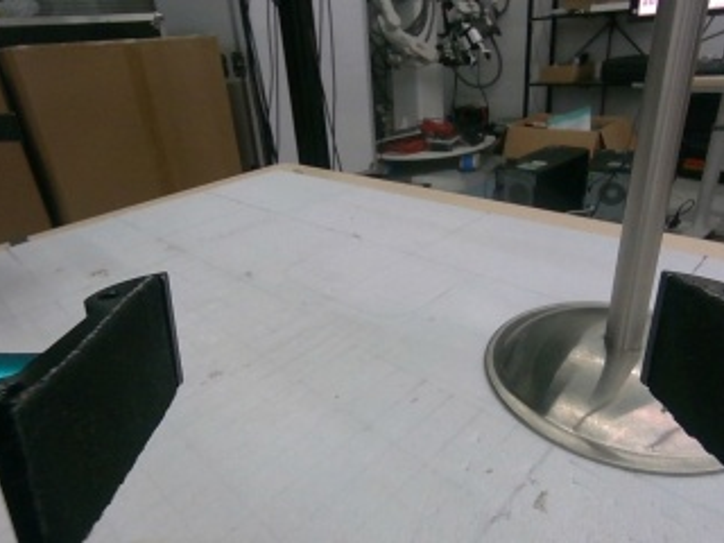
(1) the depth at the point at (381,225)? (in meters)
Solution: around 0.519 m
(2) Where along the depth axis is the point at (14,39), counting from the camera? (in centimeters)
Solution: around 174.1 cm
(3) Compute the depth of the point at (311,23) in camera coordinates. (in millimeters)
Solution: around 1448 mm
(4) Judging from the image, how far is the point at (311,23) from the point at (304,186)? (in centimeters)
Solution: around 97.9 cm
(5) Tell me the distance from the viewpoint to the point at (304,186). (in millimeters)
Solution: around 690 mm
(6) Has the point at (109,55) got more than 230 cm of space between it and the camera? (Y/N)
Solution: N
